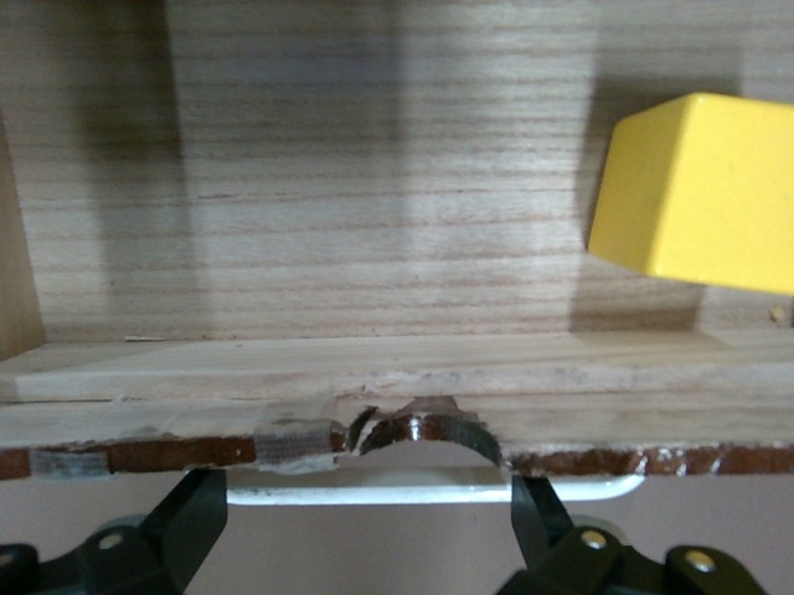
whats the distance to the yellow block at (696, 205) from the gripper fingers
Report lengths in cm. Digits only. 13.2
